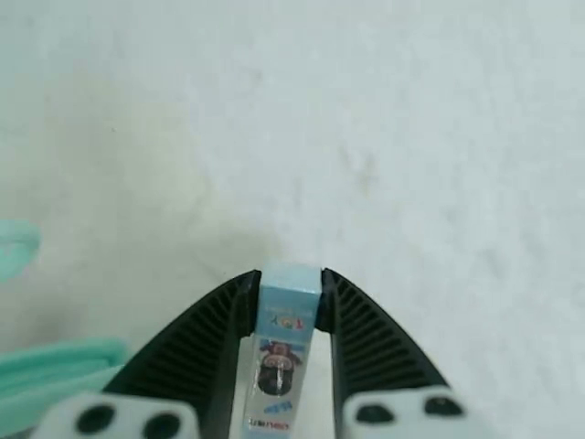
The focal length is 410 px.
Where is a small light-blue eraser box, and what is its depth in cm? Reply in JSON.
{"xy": [283, 328], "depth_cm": 12.8}
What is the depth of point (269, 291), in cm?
12.5
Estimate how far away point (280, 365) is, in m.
0.133
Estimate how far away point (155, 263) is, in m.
0.187
